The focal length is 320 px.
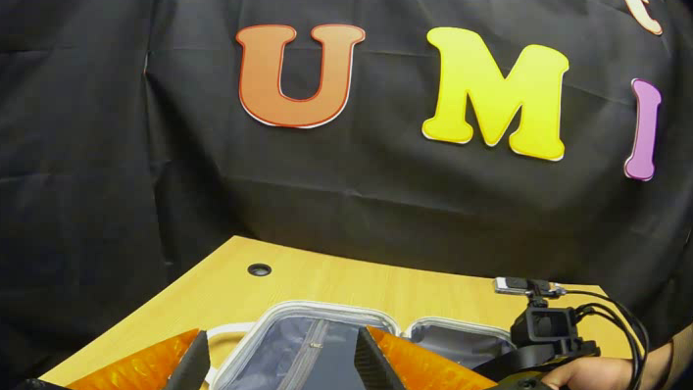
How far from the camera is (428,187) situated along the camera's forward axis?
0.658 m

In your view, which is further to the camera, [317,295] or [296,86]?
[296,86]

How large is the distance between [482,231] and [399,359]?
62.7 cm

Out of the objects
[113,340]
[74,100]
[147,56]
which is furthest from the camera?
[147,56]

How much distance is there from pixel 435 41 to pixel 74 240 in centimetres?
97.6

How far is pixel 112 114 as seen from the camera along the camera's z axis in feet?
1.811

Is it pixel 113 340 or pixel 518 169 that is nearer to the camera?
pixel 113 340

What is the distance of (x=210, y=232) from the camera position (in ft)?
2.580

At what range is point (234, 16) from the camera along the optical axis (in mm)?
633

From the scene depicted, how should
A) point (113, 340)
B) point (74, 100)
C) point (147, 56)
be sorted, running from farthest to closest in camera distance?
point (147, 56), point (74, 100), point (113, 340)

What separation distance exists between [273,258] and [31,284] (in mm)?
640

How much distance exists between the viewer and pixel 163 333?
365 mm

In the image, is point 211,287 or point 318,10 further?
point 318,10

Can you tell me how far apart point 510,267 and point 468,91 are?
47.7 centimetres

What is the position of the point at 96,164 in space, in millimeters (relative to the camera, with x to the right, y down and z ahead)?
(-569, -88, 544)

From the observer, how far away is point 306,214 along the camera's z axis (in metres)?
0.724

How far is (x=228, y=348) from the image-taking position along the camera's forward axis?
366 mm

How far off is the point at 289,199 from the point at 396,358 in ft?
2.055

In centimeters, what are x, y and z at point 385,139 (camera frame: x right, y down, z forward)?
(8.6, -13.2, 64.7)

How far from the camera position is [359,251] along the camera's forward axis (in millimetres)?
736

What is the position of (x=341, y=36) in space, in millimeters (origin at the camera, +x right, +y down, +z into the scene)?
(5, -402, 617)

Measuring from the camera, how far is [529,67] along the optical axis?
21.66 inches

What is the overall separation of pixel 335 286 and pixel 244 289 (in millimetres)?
182
